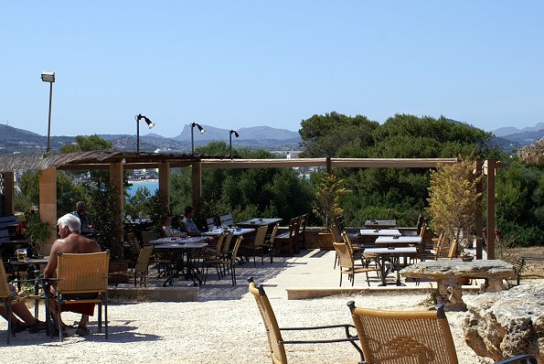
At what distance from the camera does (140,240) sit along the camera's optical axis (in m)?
14.9

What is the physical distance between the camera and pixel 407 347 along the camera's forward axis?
3.70 meters

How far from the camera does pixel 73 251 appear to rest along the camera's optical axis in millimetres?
8228

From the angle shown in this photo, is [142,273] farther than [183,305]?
Yes

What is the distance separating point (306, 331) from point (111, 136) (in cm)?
4580

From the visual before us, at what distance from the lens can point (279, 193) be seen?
26.0 m

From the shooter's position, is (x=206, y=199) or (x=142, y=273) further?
(x=206, y=199)

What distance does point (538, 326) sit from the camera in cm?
414

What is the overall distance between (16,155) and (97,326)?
451 cm

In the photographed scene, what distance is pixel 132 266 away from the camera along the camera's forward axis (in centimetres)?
1323

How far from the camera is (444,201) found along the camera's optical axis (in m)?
14.3

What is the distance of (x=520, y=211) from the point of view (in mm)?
22029

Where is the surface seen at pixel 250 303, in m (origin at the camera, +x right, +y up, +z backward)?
(-0.26, -1.47, -10.28)

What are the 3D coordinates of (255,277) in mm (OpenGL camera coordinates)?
(-258, -1509, -13383)

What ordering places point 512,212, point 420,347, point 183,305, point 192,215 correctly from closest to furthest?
point 420,347, point 183,305, point 192,215, point 512,212

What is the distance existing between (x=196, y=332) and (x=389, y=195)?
20.2 m

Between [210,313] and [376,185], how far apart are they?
65.9 ft

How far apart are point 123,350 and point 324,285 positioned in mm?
5063

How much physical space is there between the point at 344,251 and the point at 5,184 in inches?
366

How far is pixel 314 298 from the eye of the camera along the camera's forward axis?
10475 millimetres

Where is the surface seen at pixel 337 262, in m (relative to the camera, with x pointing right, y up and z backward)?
(1.17, -1.43, -14.93)

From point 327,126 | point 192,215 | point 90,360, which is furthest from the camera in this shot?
point 327,126
